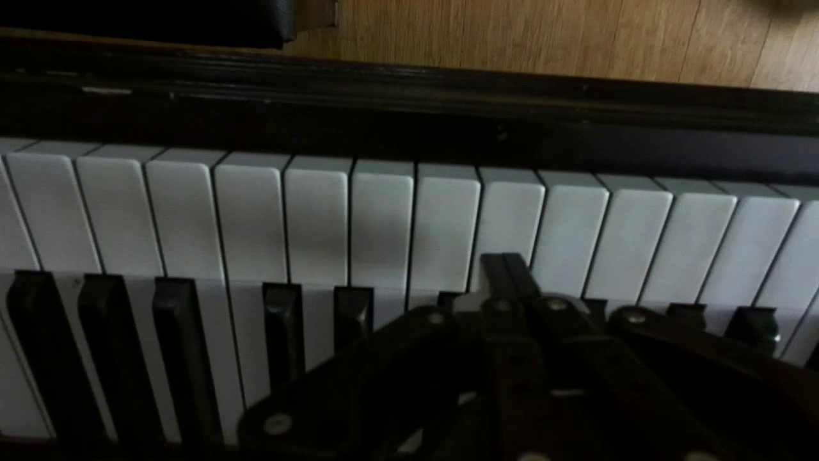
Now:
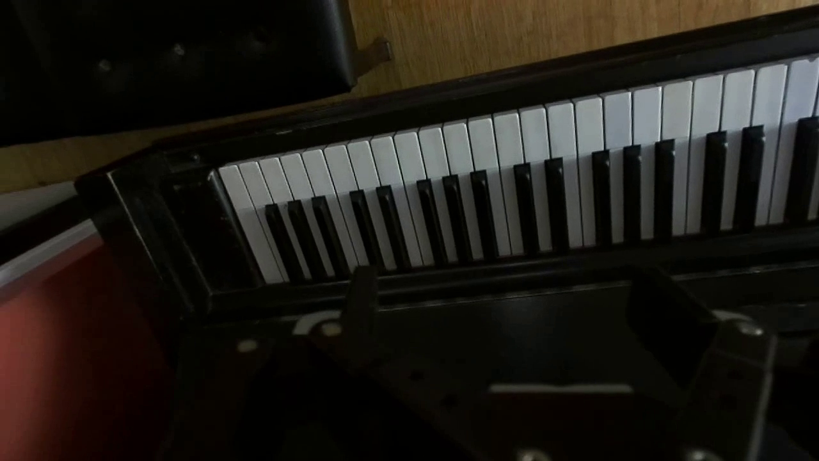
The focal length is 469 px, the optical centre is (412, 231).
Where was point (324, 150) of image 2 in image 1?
[215, 168]
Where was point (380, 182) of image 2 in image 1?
[349, 276]
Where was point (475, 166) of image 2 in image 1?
[586, 289]
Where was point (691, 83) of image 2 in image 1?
out of view
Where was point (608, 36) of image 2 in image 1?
[601, 76]
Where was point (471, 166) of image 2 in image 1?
[578, 286]
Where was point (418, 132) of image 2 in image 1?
[483, 181]
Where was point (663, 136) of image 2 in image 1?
out of view
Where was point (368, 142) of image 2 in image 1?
[347, 177]
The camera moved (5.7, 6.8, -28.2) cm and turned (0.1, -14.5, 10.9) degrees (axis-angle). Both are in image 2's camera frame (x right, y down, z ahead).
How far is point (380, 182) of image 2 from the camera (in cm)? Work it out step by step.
In image 1: (349, 276)
Lens distortion: small
With the camera's turn undone = (349, 276) rotated by (-0.1, 14.5, -10.9) degrees = (477, 277)
Disparity in x = 477 - 380 = 97 px
Pixels from centre = 477 - 412 = 65 px
Depth = (focal length × move right - pixels from centre × move ahead) / disparity = (469 × 5.7 - 65 × (-28.2)) / 97 = (2673.3 - (-1833)) / 97 = 4506.3 / 97 = 46.5 cm
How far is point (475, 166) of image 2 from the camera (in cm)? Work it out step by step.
In image 1: (586, 289)
Lens distortion: small
With the camera's turn undone = (586, 289) rotated by (-0.1, 14.5, -10.9) degrees = (748, 247)
Disparity in x = 748 - 475 = 273 px
Pixels from centre = 748 - 412 = 336 px
Depth = (focal length × move right - pixels from centre × move ahead) / disparity = (469 × 5.7 - 336 × (-28.2)) / 273 = (2673.3 - (-9475.2)) / 273 = 12148.5 / 273 = 44.5 cm
